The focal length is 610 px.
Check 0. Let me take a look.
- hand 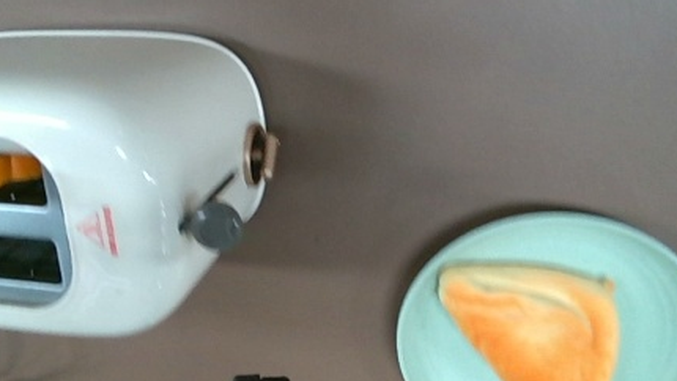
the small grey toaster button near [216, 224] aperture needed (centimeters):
2.3
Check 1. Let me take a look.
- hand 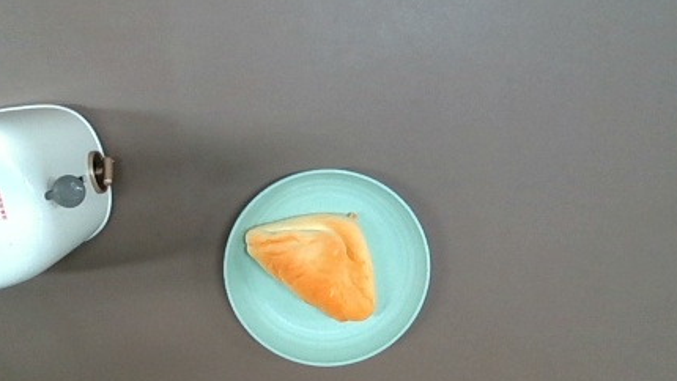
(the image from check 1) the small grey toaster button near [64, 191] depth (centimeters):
44.4
